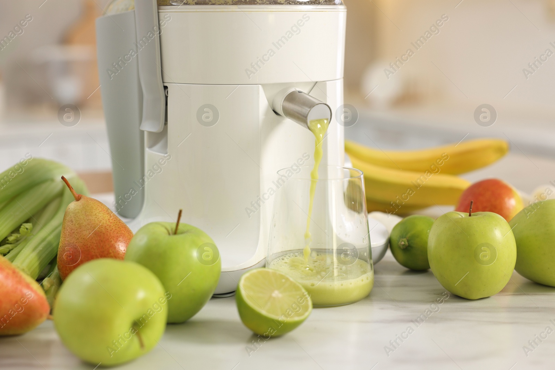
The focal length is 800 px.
In terms of distance to the camera, between the green apple near (110, 311) and the pear near (90, 234) the larger belongs to the pear.
In terms of distance to the camera, between the halved lime near (271, 302) and the banana bunch near (420, 173) the larger belongs to the banana bunch.
The true width of the green apple near (110, 311) is 2.7 inches.
The estimate for the length of the drinking glass is 3.9 inches.
From the viewpoint of this photo, the drinking glass is 21.5 inches away.
The drinking glass has a width of 2.8 inches.
